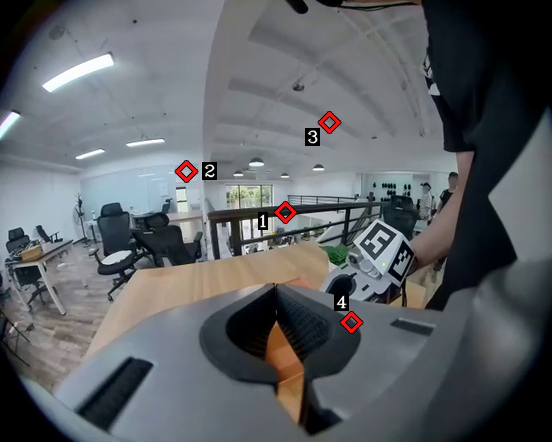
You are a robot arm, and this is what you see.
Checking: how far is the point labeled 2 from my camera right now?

423 centimeters

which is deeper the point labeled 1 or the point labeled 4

the point labeled 1

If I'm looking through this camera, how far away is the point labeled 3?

359 centimeters

